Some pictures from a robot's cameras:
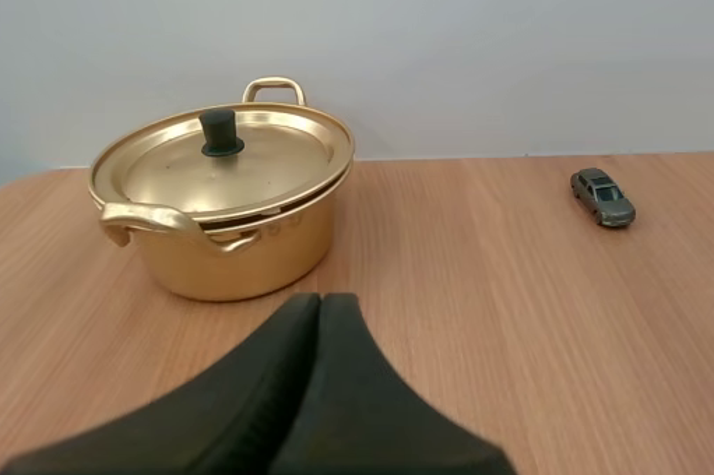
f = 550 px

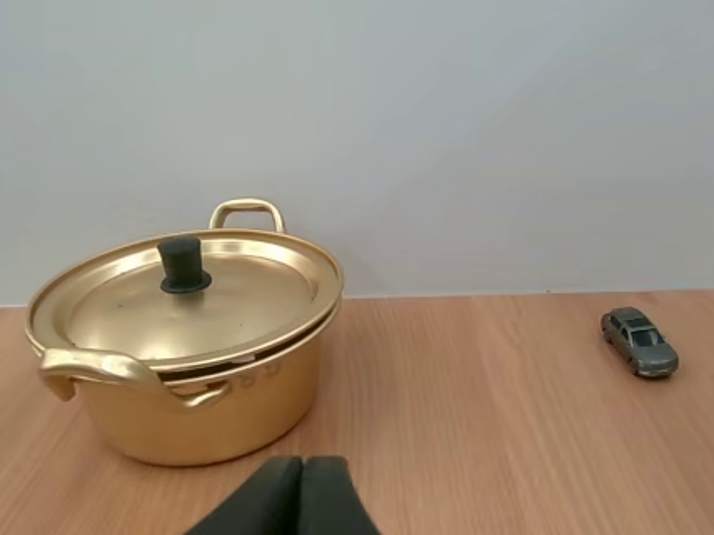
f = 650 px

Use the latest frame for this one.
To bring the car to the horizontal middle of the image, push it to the left.
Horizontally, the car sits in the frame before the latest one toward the right.
